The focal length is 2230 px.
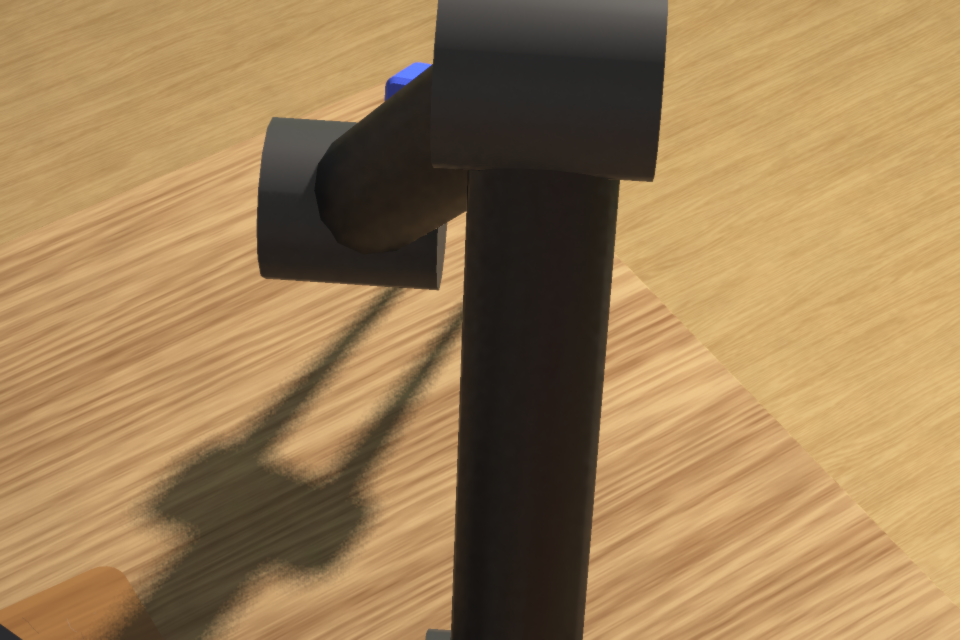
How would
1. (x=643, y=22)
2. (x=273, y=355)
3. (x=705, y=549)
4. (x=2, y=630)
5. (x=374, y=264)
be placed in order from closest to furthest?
1. (x=643, y=22)
2. (x=374, y=264)
3. (x=2, y=630)
4. (x=705, y=549)
5. (x=273, y=355)

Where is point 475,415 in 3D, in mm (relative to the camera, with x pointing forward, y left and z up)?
(889, 2, -38)

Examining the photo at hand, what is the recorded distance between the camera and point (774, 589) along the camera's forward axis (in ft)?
3.979

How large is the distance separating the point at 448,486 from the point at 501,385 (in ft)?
1.285

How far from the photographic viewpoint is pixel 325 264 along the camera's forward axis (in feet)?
3.318

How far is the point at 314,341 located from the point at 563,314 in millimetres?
495

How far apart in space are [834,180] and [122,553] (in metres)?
1.600

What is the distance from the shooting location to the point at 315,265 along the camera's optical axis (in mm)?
1013

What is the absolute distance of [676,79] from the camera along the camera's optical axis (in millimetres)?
2783

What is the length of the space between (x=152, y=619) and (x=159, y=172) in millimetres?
1515

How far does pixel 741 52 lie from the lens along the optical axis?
2820 mm

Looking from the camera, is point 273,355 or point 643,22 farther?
point 273,355

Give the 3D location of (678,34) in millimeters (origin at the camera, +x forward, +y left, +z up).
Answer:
(2841, -253, 364)

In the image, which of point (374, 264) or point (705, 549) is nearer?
point (374, 264)

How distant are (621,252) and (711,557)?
1370 mm

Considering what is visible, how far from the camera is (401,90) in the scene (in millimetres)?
915

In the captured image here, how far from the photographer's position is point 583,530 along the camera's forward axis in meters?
0.926

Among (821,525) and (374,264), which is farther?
(821,525)

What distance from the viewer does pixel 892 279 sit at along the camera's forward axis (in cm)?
255.9

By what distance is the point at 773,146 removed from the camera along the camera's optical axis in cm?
270.5

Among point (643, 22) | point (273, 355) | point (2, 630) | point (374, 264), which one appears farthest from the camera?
point (273, 355)

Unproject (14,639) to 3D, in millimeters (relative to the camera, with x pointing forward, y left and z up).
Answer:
(1136, 237, -163)

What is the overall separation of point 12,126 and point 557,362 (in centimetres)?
195.2
